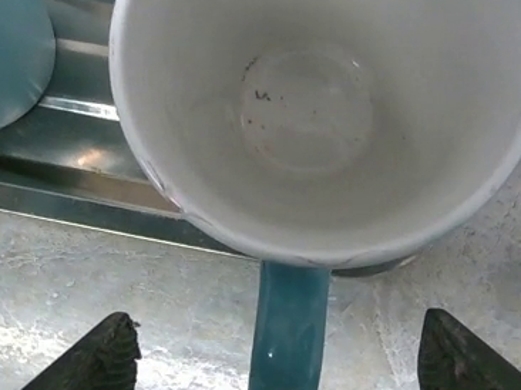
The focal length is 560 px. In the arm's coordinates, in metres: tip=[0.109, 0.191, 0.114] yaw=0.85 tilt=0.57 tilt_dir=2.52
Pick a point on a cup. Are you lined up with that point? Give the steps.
Cup: pixel (329, 27)
Where the gripper would land: (285, 316)
Error right in the picture ≈ 0.012 m
Error up in the picture ≈ 0.080 m
Picture right, in the arm's axes = (cos(yaw), sin(yaw)) = (cos(0.85), sin(0.85)) = (0.660, 0.751)
Picture up, in the arm's axes = (-sin(yaw), cos(yaw)) = (-0.751, 0.660)
Move = error right × picture right + error up × picture up = 0.012 × (0.660, 0.751) + 0.080 × (-0.751, 0.660) = (-0.052, 0.062) m
Target = tip + move = (0.109, 0.191) + (-0.052, 0.062) = (0.057, 0.253) m
Length of the move = √((-0.052)² + 0.062²) = 0.081 m
Lined up (within 0.02 m)? 0.081 ≥ 0.02, so no
